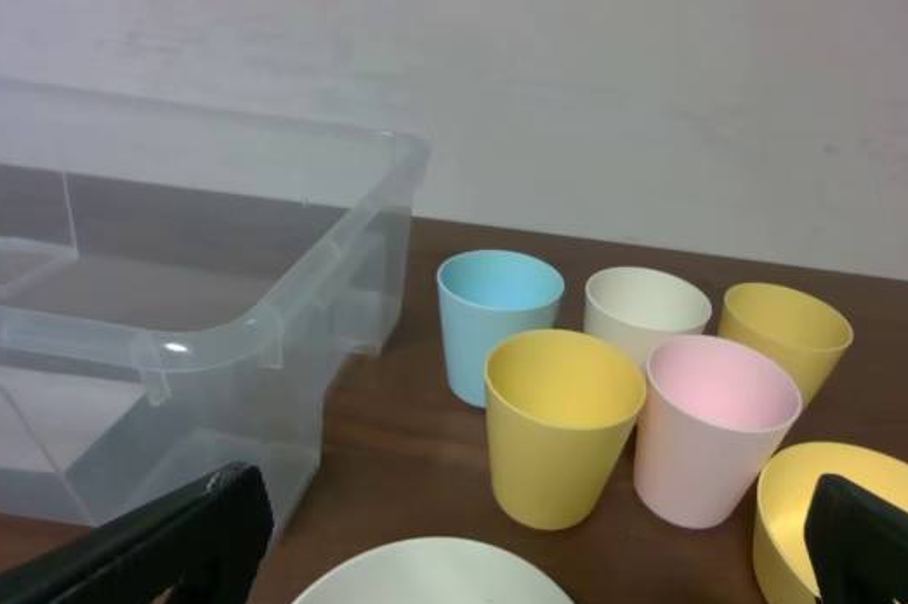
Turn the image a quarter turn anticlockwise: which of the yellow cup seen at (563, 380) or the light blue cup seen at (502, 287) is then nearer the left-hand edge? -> the light blue cup
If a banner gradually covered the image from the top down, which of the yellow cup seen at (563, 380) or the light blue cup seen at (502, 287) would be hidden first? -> the light blue cup
